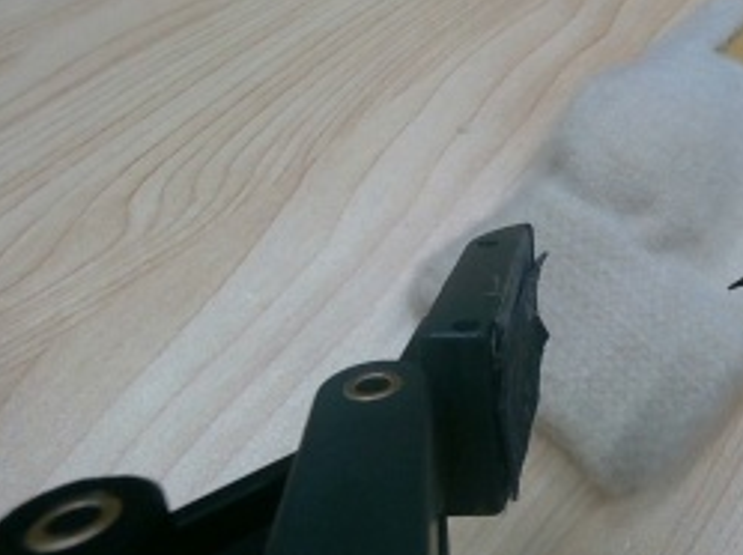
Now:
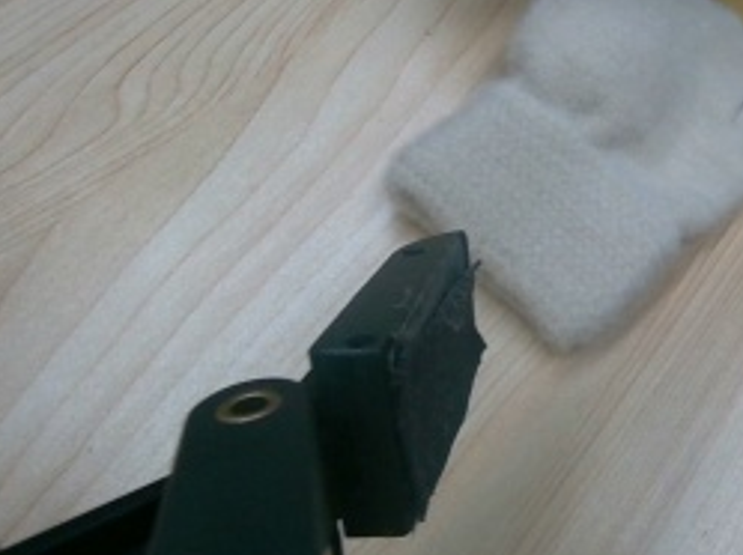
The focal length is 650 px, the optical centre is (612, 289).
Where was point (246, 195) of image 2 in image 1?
[256, 314]
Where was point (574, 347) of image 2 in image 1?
[629, 490]
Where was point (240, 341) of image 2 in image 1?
hidden
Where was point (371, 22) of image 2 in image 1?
[401, 121]
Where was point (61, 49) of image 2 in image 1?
[75, 161]
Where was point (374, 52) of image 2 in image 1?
[403, 152]
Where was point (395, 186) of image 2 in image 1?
[420, 301]
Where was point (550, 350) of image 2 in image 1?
[601, 494]
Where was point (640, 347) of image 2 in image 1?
[706, 486]
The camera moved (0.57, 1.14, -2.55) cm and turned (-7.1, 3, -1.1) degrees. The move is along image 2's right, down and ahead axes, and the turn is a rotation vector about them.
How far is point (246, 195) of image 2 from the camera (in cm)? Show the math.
Same point in image 1: (256, 314)
Lens distortion: small
With the camera's turn undone = (256, 314) rotated by (7.1, -3, 1.1) degrees = (209, 225)
Parallax in x = 209 − 246 = -37 px
Pixels from centre = 209 − 612 = -403 px
Depth = (focal length × move right − pixels from centre × move ahead) ÷ parallax = (650 × 0.57 − (-403) × (-2.55)) ÷ (-37) = (370.5 − 1027.65) ÷ (-37) = -657.15 ÷ (-37) = 17.8 cm
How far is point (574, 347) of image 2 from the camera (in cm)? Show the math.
Same point in image 1: (629, 490)
Lens distortion: small
With the camera's turn undone = (629, 490) rotated by (7.1, -3, 1.1) degrees = (592, 405)
Parallax in y = 405 − 347 = 58 px
Pixels from centre = 405 − 289 = 116 px
Depth = (focal length × move down − pixels from centre × move ahead) ÷ parallax = (650 × 1.14 − 116 × (-2.55)) ÷ 58 = (741 − (-295.8)) ÷ 58 = 1036.8 ÷ 58 = 17.9 cm
